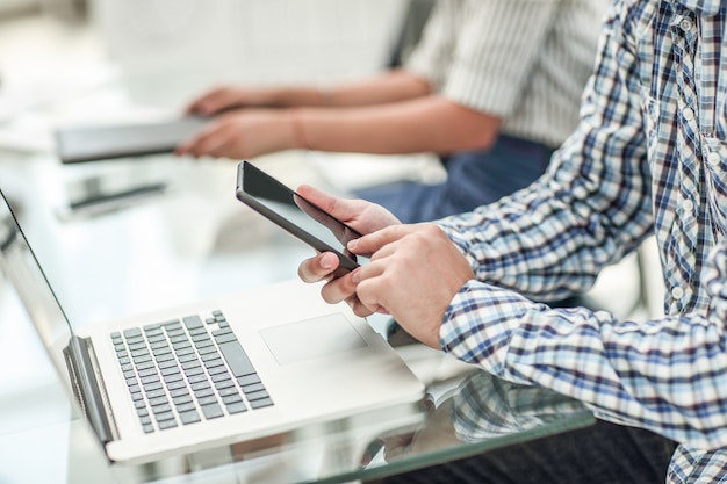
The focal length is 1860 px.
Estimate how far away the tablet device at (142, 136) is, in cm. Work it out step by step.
Edge pixels: (55, 141), (207, 126)
True size ≈ 18.0 cm
Apparent size = √((207 − 55)² + (141 − 126)²) = 153 px
Depth = focal length × true size ÷ apparent size = 1860 × 18.0 ÷ 153 = 218.8 cm
